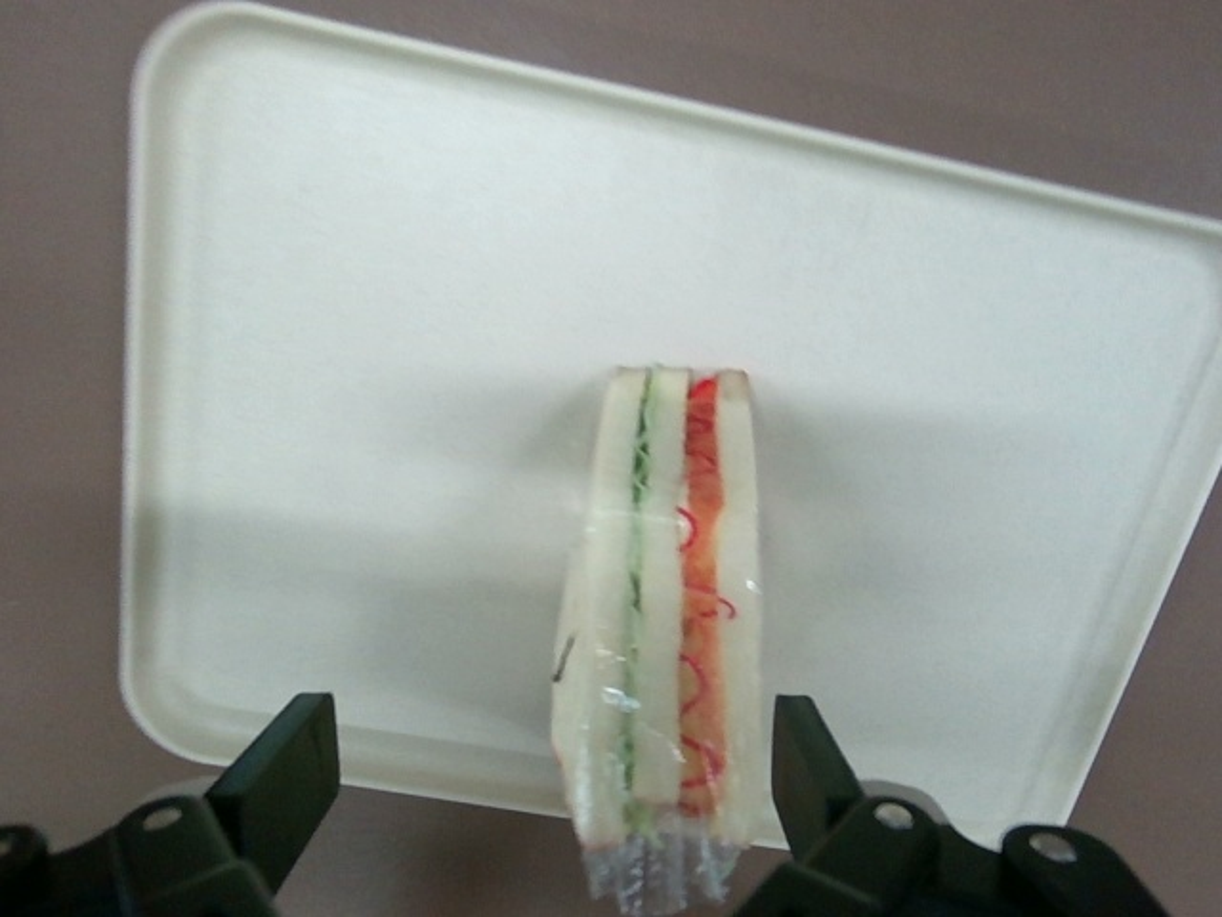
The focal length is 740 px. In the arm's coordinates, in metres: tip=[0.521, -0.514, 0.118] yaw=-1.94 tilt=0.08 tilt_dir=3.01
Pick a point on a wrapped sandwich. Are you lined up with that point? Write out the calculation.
Wrapped sandwich: pixel (659, 612)
Going straight down, the gripper lands at: (571, 579)
Offset right in the picture ≈ 0.025 m
Offset up in the picture ≈ 0.002 m
Picture right, in the arm's axes = (cos(yaw), sin(yaw)) = (cos(-1.94), sin(-1.94)) = (-0.361, -0.933)
Picture up, in the arm's axes = (-sin(yaw), cos(yaw)) = (0.933, -0.361)
Move = offset right × picture right + offset up × picture up = 0.025 × (-0.361, -0.933) + 0.002 × (0.933, -0.361) = (-0.007, -0.024) m
New position = tip + move = (0.521, -0.514) + (-0.007, -0.024) = (0.514, -0.538) m
Distance to move = √((-0.007)² + (-0.024)²) = 0.025 m
Lined up (within 0.02 m)? 0.025 ≥ 0.02, so no
